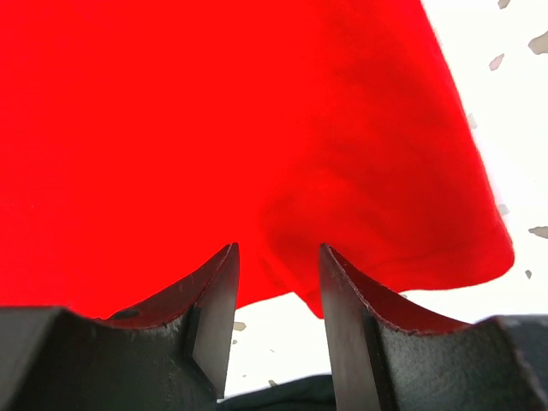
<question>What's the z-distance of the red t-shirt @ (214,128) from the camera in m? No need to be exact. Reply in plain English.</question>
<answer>The camera is 0.15 metres from the red t-shirt @ (214,128).</answer>
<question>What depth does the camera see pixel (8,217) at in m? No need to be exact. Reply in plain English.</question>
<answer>Around 0.21 metres.</answer>
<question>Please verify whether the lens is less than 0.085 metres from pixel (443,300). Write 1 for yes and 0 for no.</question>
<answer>0</answer>
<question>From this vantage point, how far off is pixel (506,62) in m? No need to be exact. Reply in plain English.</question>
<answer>Somewhere near 0.12 metres.</answer>
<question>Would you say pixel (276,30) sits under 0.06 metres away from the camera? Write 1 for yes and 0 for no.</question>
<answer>0</answer>
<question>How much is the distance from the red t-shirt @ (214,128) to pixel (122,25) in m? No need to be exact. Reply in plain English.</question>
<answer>The distance is about 0.06 metres.</answer>
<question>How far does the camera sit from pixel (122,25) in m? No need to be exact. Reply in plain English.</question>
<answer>Maybe 0.14 metres.</answer>
